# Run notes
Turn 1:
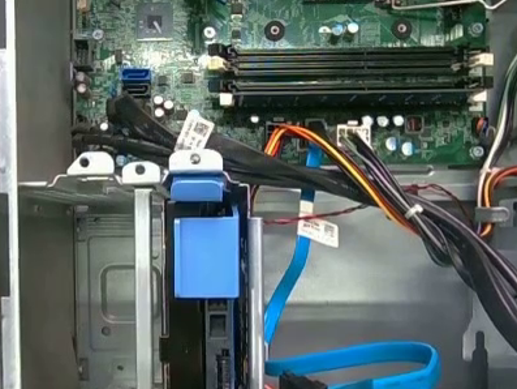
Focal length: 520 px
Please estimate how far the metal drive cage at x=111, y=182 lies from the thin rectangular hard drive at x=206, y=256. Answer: About 41 mm
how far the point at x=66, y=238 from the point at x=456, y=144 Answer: About 237 mm
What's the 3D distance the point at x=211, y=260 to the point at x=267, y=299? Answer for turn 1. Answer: About 163 mm
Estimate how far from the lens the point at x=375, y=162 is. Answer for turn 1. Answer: About 270 mm
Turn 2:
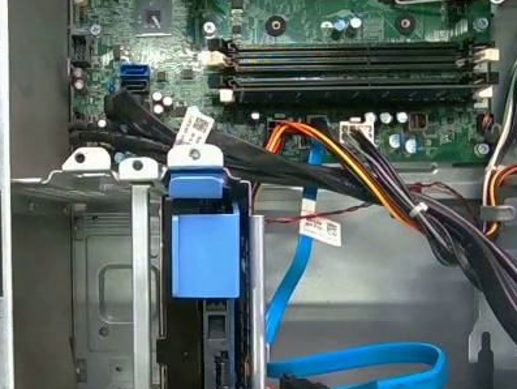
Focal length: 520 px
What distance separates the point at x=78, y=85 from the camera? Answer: About 294 mm
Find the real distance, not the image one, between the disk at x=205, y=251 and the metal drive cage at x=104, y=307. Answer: About 170 mm
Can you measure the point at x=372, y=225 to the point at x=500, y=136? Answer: About 86 mm
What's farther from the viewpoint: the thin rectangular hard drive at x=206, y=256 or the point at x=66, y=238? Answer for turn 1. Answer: The point at x=66, y=238
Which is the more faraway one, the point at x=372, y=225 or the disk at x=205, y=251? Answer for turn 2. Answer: The point at x=372, y=225
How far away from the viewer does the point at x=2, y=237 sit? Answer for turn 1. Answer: About 150 mm
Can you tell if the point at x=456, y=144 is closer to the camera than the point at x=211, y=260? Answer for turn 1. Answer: No
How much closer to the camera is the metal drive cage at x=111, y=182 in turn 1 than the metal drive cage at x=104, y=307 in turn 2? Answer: 134 mm
